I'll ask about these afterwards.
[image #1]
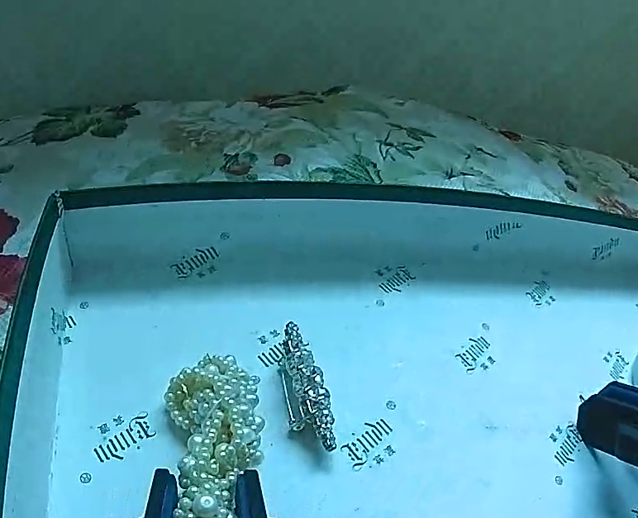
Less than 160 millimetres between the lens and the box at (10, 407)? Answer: yes
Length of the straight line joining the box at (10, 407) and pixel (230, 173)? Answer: 174 millimetres
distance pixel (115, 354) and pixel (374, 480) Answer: 90 millimetres
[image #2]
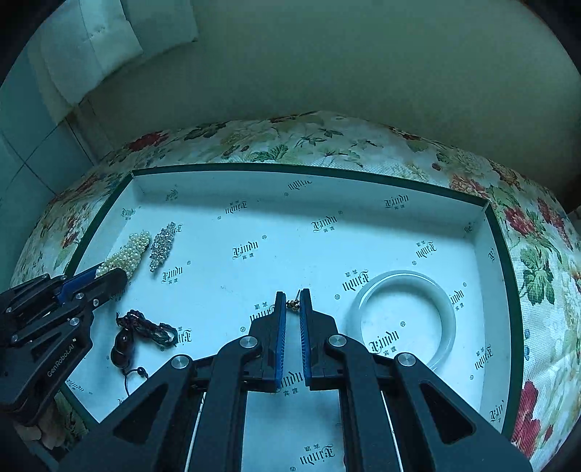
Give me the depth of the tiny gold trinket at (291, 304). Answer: 129 millimetres
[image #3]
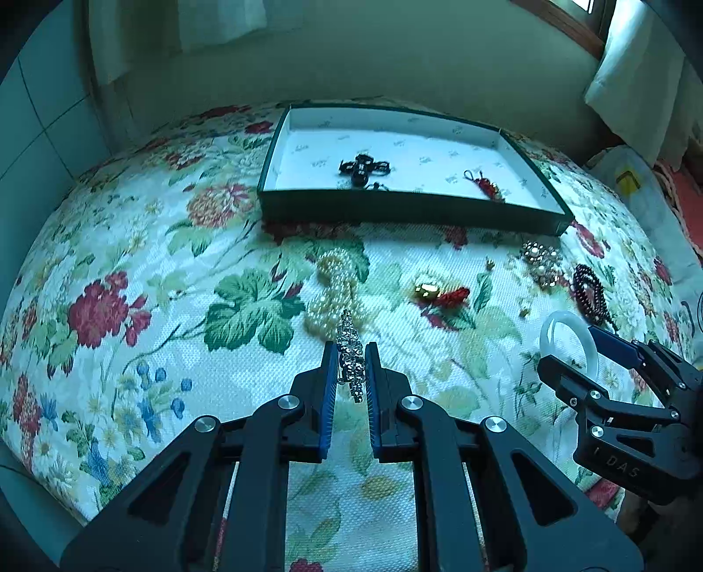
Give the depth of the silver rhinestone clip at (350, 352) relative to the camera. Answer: 122 millimetres
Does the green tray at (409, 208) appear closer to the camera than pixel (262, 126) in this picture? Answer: yes
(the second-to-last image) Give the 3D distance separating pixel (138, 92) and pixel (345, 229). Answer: 507 millimetres
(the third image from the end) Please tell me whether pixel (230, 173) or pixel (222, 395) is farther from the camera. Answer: pixel (230, 173)
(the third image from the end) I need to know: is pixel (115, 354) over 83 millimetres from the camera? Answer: yes
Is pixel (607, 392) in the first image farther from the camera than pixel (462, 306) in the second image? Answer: yes
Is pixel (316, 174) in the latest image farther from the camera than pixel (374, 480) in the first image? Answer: yes
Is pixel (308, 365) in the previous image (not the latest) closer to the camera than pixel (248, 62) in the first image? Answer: yes
